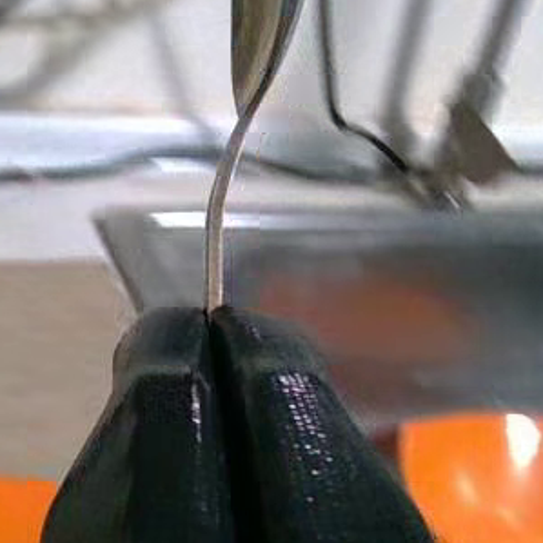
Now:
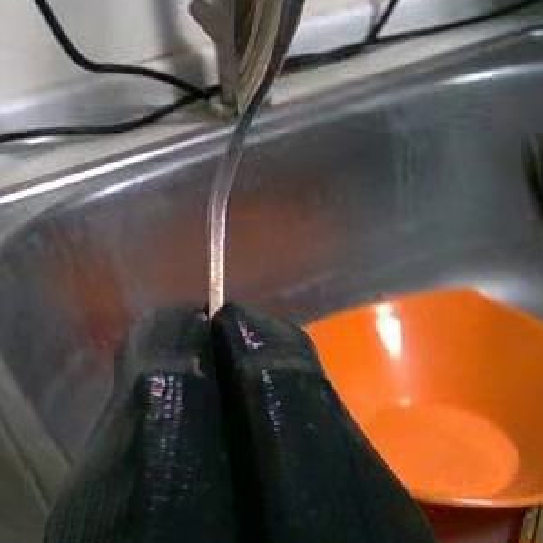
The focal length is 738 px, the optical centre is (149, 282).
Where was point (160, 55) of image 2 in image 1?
[381, 120]
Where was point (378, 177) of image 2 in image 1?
[542, 302]
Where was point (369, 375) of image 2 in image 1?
[478, 482]
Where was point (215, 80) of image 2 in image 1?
[428, 164]
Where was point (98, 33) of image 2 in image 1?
[334, 83]
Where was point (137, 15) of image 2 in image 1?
[373, 77]
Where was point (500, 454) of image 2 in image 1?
out of view
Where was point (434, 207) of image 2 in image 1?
out of view
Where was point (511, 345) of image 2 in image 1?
out of view
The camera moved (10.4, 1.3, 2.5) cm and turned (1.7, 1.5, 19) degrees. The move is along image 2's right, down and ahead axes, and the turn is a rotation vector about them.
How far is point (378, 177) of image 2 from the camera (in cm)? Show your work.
Same point in image 1: (542, 302)
Lens distortion: small
Corrected for the turn = (542, 302) rotated by (-1.7, -1.5, -19) degrees = (506, 199)
Parallax in x = 506 - 378 = 128 px
Pixels from centre = 506 - 149 = 357 px
Depth = (focal length * move right - pixels from centre * move ahead) / parallax = (738 * 10.4 - 357 * 2.5) / 128 = (7675.2 - 892.5) / 128 = 6782.7 / 128 = 53.0 cm
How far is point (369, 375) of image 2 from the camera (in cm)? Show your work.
Same point in image 1: (478, 482)
Lens distortion: small
Corrected for the turn = (478, 482) rotated by (-1.7, -1.5, -19) degrees = (508, 388)
Parallax in x = 508 - 369 = 139 px
Pixels from centre = 508 - 149 = 359 px
Depth = (focal length * move right - pixels from centre * move ahead) / parallax = (738 * 10.4 - 359 * 2.5) / 139 = (7675.2 - 897.5) / 139 = 6777.7 / 139 = 48.8 cm
